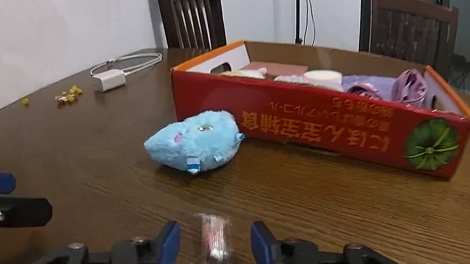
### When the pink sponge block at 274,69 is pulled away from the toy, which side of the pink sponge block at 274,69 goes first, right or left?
right

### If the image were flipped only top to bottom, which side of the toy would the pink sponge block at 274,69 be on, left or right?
right

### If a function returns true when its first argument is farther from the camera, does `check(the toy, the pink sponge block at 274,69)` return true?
no

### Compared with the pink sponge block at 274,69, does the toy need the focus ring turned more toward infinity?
no

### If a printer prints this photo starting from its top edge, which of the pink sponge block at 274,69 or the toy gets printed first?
the pink sponge block

